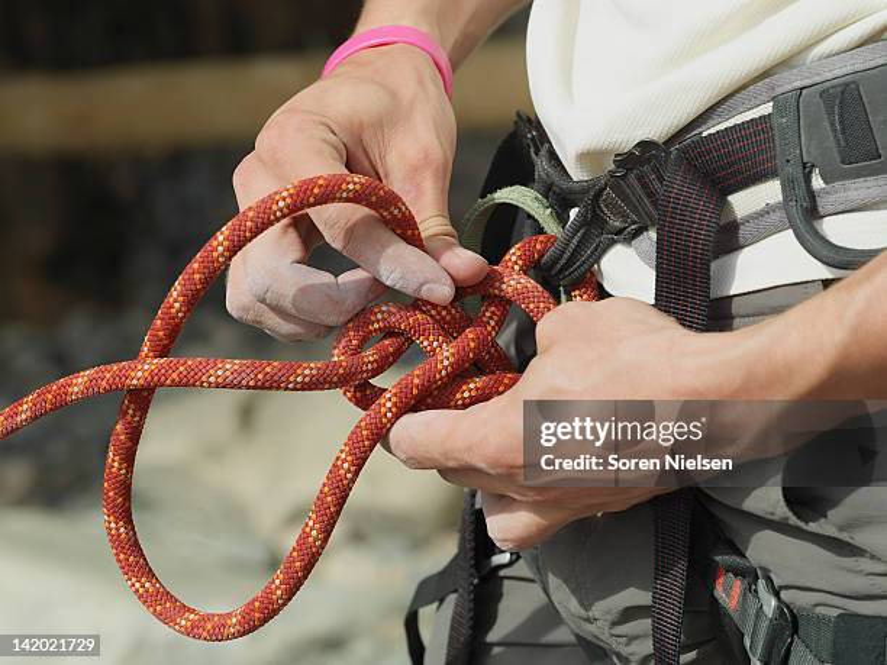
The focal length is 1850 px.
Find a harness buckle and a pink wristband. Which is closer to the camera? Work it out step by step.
Harness buckle: at (631, 180), depth ≈ 79.2 cm
Pink wristband: at (389, 39), depth ≈ 93.3 cm
Depths: 79.2 < 93.3
Closer to the camera: harness buckle
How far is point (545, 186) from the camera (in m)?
0.87
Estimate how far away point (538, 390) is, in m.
0.75
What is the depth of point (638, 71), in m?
0.80
